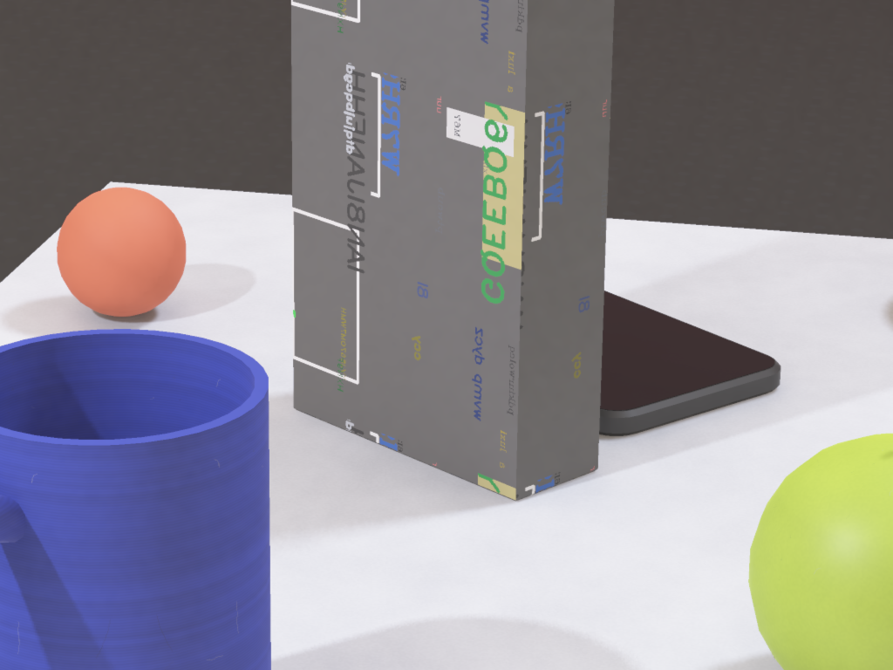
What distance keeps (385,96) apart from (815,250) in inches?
10.49

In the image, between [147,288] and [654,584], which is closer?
[654,584]

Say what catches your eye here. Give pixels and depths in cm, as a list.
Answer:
- ball [121,251]: 90.0 cm

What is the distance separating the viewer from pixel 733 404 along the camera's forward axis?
858mm

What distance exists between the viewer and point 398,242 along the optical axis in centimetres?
79.5

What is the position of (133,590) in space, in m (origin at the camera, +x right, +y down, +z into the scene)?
(-0.065, 0.053, 0.579)

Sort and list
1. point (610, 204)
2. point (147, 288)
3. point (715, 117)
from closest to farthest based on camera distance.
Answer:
point (147, 288) → point (610, 204) → point (715, 117)

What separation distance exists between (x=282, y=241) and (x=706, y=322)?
0.548 feet

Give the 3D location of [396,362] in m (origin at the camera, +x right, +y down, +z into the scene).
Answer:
(-0.015, 0.008, 0.808)

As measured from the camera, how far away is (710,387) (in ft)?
2.786

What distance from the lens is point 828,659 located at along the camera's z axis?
2.101ft

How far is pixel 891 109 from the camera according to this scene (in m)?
3.561

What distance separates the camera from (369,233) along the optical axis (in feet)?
2.635

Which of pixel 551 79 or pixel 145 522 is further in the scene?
pixel 551 79

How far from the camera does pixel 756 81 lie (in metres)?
3.683

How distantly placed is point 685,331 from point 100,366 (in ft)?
1.004

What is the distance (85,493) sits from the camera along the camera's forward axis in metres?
0.570

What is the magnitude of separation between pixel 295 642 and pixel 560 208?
14.7cm
